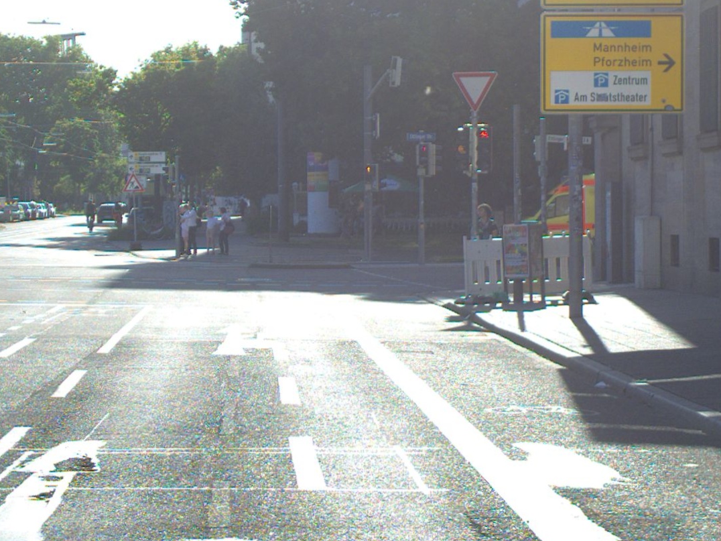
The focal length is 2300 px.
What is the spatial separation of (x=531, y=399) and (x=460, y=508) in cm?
678

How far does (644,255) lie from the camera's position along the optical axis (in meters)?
45.2

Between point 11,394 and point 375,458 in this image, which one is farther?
point 11,394

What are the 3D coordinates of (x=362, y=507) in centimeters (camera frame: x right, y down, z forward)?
(1, 122, 1191)

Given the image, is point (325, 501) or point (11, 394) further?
point (11, 394)

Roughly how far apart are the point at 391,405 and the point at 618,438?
9.30ft

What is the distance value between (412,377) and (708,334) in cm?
559

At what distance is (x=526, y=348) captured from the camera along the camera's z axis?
1020 inches

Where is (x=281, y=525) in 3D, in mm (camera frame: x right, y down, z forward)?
(-385, 1227, 11115)

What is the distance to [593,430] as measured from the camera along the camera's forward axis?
52.9 ft

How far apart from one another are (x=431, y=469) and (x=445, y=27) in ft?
213

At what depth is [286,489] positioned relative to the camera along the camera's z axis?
1264cm

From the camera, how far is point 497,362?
23.4m

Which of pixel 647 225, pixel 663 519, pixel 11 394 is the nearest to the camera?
pixel 663 519

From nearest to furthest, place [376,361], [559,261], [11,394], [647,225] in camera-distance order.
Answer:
[11,394], [376,361], [559,261], [647,225]

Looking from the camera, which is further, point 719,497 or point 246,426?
point 246,426

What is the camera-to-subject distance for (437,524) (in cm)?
1127

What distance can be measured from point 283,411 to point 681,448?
3604mm

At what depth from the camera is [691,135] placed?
1547 inches

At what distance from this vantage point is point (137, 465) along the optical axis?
1372 cm

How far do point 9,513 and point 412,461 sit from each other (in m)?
3.27

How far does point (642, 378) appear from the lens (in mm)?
20658

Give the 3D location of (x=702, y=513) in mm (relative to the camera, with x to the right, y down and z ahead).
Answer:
(1739, 1229, 11746)
